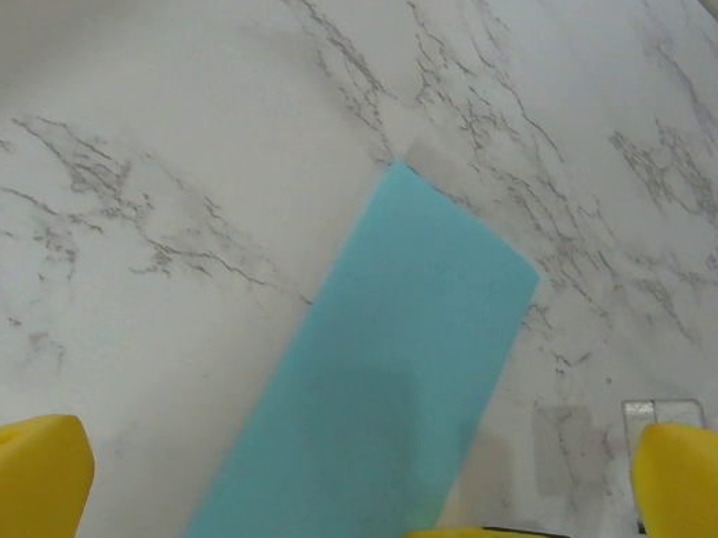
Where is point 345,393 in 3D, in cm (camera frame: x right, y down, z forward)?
(-0.5, 5.1, 22.1)

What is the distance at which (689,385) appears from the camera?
13.28 inches

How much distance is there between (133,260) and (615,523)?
0.277 meters

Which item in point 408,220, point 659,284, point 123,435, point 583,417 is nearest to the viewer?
point 123,435

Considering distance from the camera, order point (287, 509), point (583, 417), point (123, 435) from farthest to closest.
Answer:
1. point (583, 417)
2. point (287, 509)
3. point (123, 435)

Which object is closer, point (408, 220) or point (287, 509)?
point (287, 509)

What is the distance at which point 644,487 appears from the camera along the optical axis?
3.55 inches

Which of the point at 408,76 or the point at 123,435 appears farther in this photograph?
the point at 408,76

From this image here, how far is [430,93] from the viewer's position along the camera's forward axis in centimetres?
26.8

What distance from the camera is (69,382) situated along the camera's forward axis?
0.174 m

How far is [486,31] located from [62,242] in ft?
0.777

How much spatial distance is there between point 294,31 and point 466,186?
0.108 m

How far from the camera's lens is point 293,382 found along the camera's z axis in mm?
211

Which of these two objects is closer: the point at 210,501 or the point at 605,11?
the point at 210,501

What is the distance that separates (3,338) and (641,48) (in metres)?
0.401

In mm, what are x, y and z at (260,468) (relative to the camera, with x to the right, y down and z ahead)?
(-37, 75, 200)

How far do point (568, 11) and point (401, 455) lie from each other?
0.281 m

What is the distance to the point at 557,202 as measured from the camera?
0.302 m

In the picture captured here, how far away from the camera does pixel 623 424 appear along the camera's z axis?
302 millimetres

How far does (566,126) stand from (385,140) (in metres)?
0.129

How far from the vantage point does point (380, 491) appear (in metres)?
0.222

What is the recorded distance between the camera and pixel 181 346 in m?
0.192

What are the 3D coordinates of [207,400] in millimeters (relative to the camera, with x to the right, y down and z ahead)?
(-55, 48, 194)
